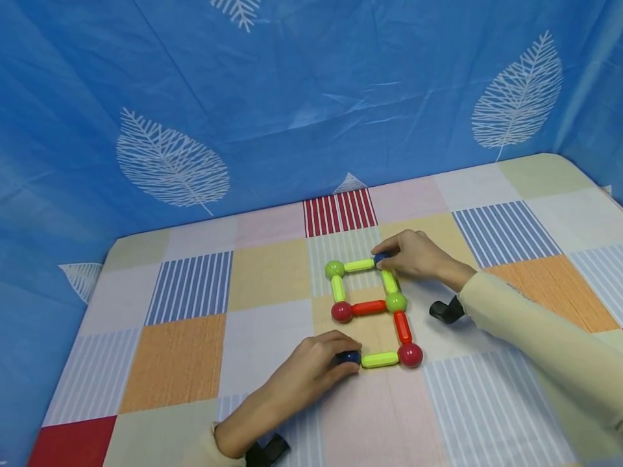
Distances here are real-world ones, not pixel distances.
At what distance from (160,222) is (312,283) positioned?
366 millimetres

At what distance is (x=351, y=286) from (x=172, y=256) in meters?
0.365

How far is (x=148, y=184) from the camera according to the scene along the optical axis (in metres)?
0.578

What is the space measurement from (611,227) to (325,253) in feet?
1.662

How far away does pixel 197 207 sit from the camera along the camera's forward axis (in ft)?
2.122

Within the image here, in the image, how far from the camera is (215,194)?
61.7 centimetres

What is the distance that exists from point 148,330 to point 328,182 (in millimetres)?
432

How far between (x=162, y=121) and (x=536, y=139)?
0.698 meters

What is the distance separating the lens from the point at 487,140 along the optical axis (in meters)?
0.579

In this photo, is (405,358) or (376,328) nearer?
(405,358)

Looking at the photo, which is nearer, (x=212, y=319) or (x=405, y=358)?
(x=405, y=358)

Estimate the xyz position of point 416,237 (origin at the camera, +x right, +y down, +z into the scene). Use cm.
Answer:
(15.5, 0.7, 43.3)

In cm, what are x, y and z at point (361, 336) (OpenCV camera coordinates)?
(7.6, 17.3, 45.4)

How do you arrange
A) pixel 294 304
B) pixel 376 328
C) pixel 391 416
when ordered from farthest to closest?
pixel 294 304
pixel 376 328
pixel 391 416

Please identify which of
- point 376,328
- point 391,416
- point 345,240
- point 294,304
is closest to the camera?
point 391,416

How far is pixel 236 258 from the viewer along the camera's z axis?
61.0 cm

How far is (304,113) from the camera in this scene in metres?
0.495

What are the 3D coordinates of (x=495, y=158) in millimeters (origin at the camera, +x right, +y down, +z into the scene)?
(396, -181, 614)

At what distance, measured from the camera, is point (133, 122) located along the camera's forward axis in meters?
0.472

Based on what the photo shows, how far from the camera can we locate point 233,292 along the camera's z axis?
1.842 ft

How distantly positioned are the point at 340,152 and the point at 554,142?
47.7 cm

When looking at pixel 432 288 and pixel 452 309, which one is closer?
pixel 452 309

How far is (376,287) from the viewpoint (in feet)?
1.662
